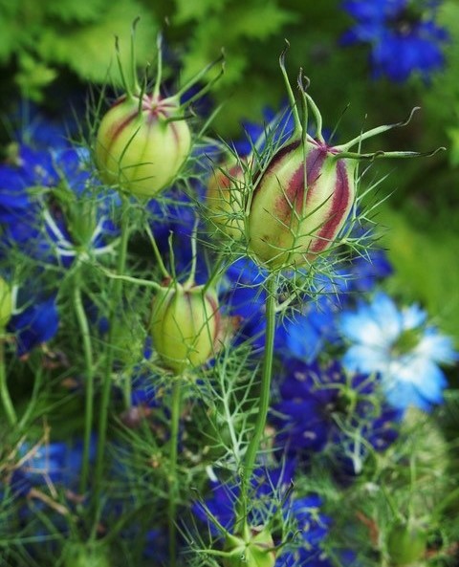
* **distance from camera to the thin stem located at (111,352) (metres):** 0.369
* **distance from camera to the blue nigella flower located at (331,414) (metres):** 0.425
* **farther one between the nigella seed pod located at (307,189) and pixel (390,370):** pixel (390,370)
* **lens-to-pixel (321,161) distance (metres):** 0.300
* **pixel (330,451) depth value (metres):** 0.427
